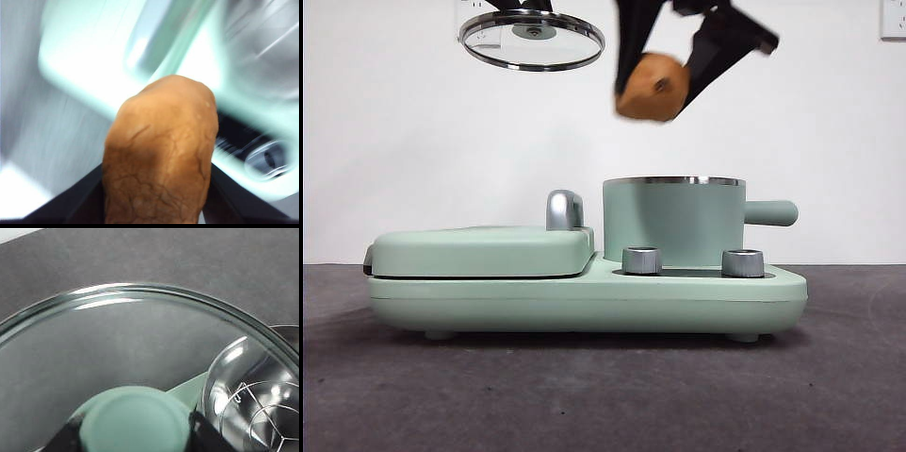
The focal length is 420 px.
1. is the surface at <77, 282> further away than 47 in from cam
No.
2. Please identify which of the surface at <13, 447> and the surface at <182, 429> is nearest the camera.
The surface at <182, 429> is the nearer one.
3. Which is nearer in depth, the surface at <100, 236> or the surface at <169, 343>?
The surface at <169, 343> is the nearer one.
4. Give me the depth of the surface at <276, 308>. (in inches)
The surface at <276, 308> sits about 21.3 in away.
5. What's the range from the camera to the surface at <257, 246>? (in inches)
Looks like 23.2 in.
